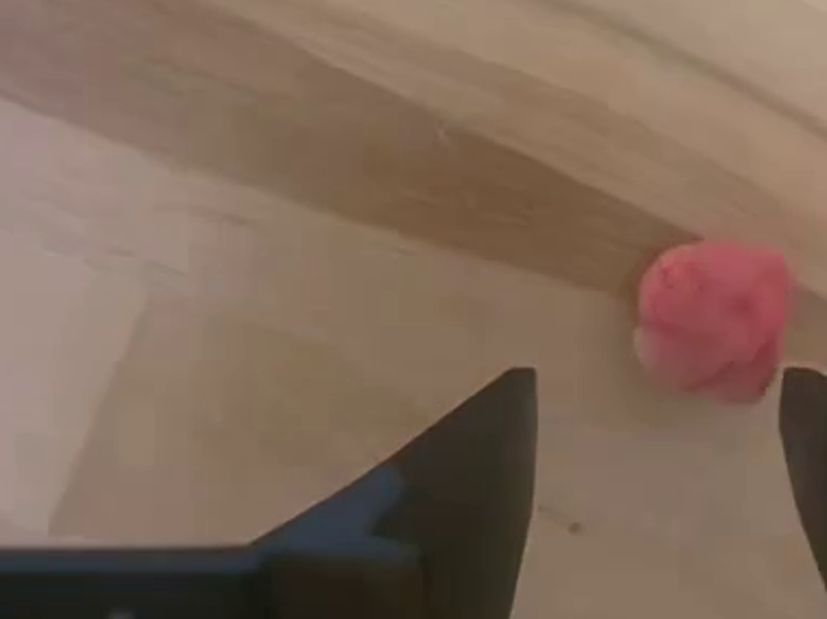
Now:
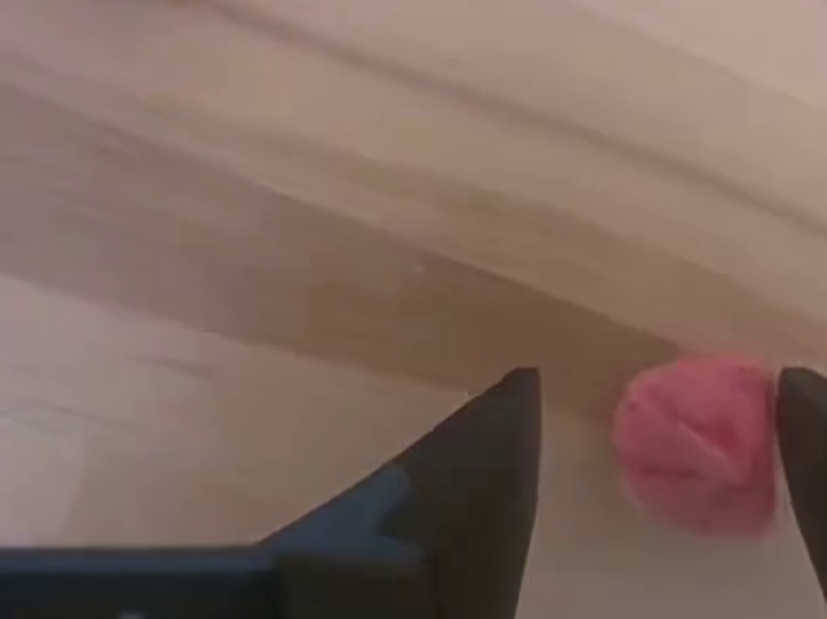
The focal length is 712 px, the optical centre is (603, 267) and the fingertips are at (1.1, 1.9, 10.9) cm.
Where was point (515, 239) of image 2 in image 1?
[541, 121]
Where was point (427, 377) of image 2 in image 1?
[454, 244]
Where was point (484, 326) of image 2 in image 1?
[508, 201]
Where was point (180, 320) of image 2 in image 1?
[225, 173]
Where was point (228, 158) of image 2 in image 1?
[272, 21]
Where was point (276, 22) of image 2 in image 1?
out of view
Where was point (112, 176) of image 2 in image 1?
[161, 29]
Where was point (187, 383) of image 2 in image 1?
[234, 234]
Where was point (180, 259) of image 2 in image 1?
[226, 115]
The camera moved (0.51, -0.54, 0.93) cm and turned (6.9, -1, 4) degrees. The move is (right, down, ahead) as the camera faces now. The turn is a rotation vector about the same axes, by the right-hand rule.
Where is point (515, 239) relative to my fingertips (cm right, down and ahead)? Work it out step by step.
In image 1: (541, 121)
Lens distortion: small
Without the rotation = (541, 121) rotated by (-6.9, 1, -4) degrees = (548, 213)
Disparity in x = 548 - 515 = 33 px
Pixels from centre = 548 - 603 = -55 px
Depth = (focal length * move right - pixels from centre * move ahead) / disparity = (712 * 0.51 - (-55) * 0.93) / 33 = (363.12 - (-51.15)) / 33 = 414.27 / 33 = 12.6 cm
Right of the camera = (x - centre x) * depth / focal length = (515 - 603) * 12.6 / 712 = -1.6 cm
Down from the camera = (y - centre y) * depth / focal length = (239 - 267) * 12.6 / 712 = -0.5 cm
From the fingertips = (right, down, depth) - fingertips = (-1.6, -0.5, 12.6) - (1.1, 1.9, 10.9) = (-2.7, -2.4, 1.7) cm
Would closing now pinch that exact spot? no
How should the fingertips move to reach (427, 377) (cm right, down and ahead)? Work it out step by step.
In image 1: (454, 244)
Lens distortion: small
Without the rotation = (454, 244) rotated by (-6.9, 1, -4) degrees = (468, 340)
Disparity in x = 468 - 427 = 41 px
Pixels from centre = 468 - 603 = -135 px
Depth = (focal length * move right - pixels from centre * move ahead) / disparity = (712 * 0.51 - (-135) * 0.93) / 41 = (363.12 - (-125.55)) / 41 = 488.67 / 41 = 11.9 cm
Right of the camera = (x - centre x) * depth / focal length = (427 - 603) * 11.9 / 712 = -2.9 cm
Down from the camera = (y - centre y) * depth / focal length = (377 - 267) * 11.9 / 712 = 1.8 cm
From the fingertips = (right, down, depth) - fingertips = (-2.9, 1.8, 11.9) - (1.1, 1.9, 10.9) = (-4.0, -0.1, 1.0) cm
Would closing now pinch that exact spot? maybe
